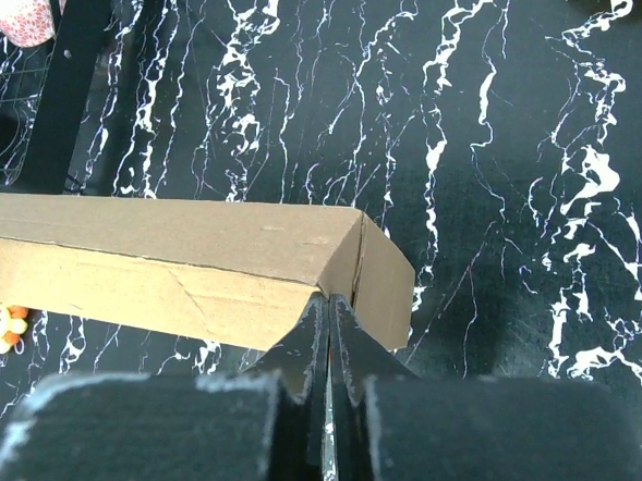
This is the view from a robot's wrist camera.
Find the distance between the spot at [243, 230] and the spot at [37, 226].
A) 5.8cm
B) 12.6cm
B
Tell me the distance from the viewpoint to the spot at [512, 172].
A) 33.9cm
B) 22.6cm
A
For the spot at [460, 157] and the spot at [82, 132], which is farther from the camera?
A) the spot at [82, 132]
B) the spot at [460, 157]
A
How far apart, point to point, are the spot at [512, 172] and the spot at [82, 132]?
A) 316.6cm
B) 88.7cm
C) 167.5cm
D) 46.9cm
D
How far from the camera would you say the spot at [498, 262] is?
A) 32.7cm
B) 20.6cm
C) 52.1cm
A
